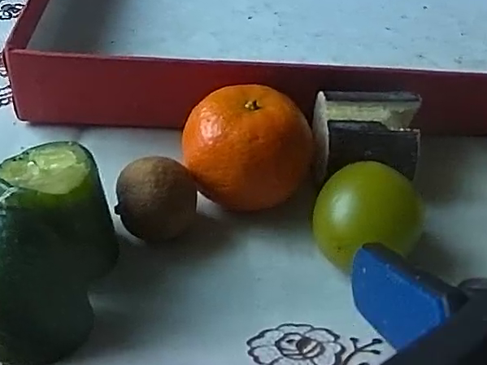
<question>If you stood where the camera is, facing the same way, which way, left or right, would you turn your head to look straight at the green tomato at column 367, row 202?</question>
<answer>Right</answer>
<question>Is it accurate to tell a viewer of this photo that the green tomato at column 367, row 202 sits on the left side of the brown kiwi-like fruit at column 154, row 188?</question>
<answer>No</answer>
